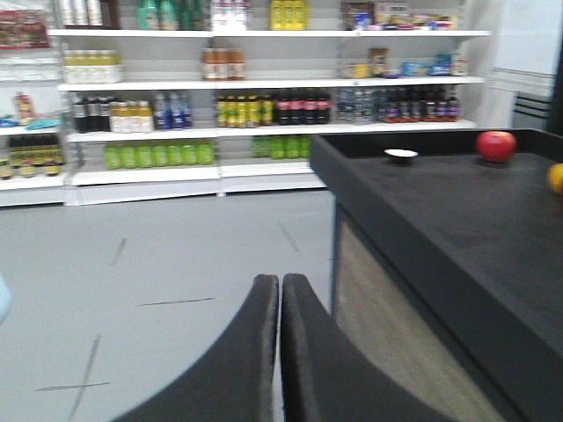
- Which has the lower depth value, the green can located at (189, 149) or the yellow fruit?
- The yellow fruit
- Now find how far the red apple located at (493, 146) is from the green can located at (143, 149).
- 2.187 m
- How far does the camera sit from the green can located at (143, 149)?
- 2.829 m
